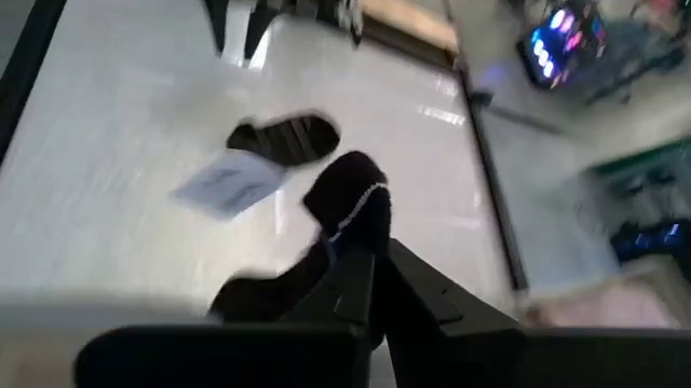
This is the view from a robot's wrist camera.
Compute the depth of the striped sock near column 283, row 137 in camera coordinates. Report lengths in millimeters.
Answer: The camera is 510 millimetres from the striped sock near column 283, row 137.
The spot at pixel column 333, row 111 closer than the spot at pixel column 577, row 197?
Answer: Yes.
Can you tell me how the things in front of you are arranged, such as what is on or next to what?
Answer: A dark striped sock-like item lies on the white table next to a white piece of paper or label with dark markings.
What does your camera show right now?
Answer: A blurry view of a white tabletop, with my black gripper at a dark piece of fabric that has a pale line across it, a dark striped sock-like item and a white paper beyond it, and a cluttered background with coloured lights.
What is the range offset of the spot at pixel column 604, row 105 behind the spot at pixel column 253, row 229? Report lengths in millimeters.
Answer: About 2820 millimetres further away.
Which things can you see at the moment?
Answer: I can see a white table, a dark striped sock-like item, a dark fabric item with a pale line, a white paper or label with dark markings, my black gripper, and blurry equipment with coloured lights.
